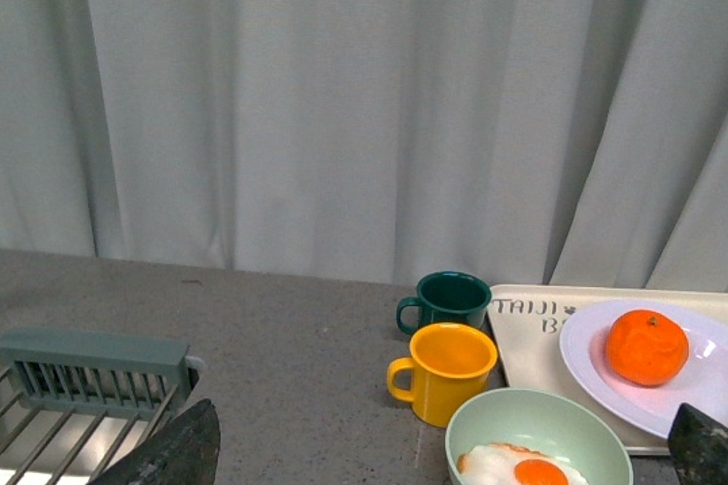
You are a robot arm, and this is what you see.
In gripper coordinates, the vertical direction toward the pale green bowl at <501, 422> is down.
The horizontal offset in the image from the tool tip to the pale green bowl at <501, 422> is 8 cm right.
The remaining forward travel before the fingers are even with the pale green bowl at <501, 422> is 27 cm.
